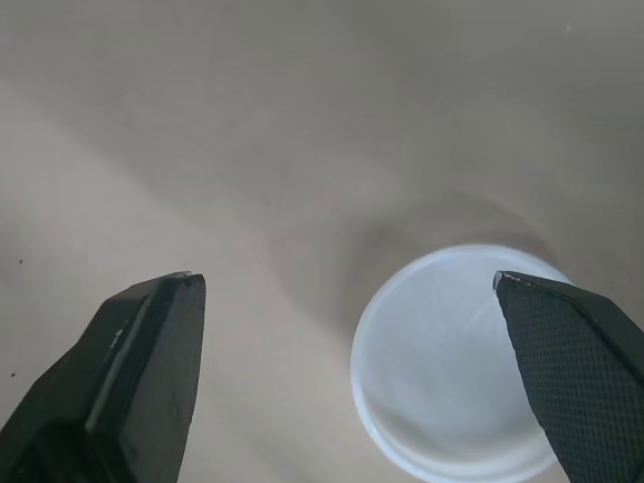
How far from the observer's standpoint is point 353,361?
0.117 m

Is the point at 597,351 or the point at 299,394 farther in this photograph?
the point at 299,394

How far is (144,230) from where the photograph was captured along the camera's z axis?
0.133 m

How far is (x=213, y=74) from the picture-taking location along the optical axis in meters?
0.130

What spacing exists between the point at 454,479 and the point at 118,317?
3.74 inches

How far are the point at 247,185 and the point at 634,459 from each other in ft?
0.348

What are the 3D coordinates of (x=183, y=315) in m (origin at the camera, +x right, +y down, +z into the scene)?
(-0.026, 0.014, 0.080)

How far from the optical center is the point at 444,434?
0.117 m

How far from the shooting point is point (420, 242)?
12.4 centimetres

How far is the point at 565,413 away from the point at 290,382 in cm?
7.0

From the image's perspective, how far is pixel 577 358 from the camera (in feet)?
0.243

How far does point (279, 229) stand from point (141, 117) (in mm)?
55

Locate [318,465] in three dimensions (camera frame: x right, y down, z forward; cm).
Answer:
(-0.1, 6.3, 12.3)

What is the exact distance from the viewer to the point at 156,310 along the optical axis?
0.070 metres

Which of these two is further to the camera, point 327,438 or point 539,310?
point 327,438

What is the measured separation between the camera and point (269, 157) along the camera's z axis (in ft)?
0.425

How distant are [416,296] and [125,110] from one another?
10.3cm

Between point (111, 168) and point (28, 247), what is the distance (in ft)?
0.123

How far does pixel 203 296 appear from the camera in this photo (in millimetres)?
98

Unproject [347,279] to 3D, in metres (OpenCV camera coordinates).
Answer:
(0.007, 0.011, 0.126)
